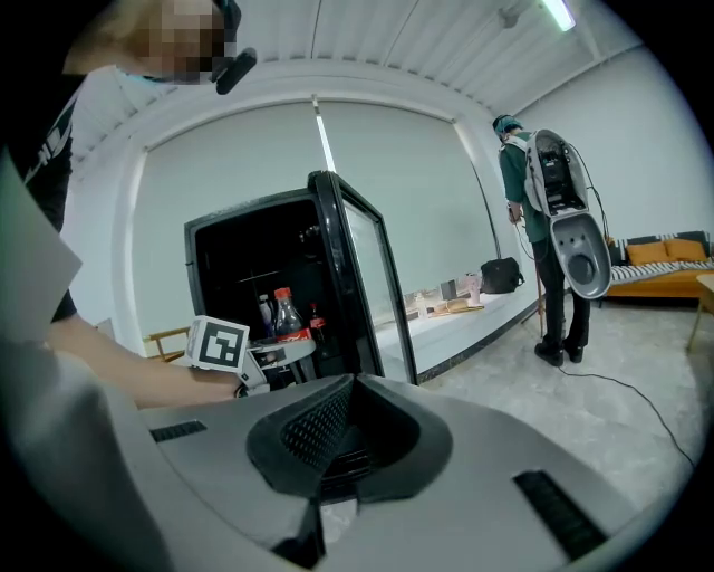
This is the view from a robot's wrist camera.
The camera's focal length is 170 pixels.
Camera distance of the open fridge door near x=358, y=279, in feet? No need to be exact. Say it as you would aloud.
One foot.
Please tell me whether the bottle near x=288, y=317 or the spot at x=231, y=373 is farther from the camera.
The bottle near x=288, y=317.
Depth check: is the spot at x=465, y=156 in front of the spot at x=409, y=242 from the camera's point of view? Answer yes or no.
No.
distance camera the spot at x=490, y=342
Use feet. No need to be exact. Say it as you would aloud.
Four feet.
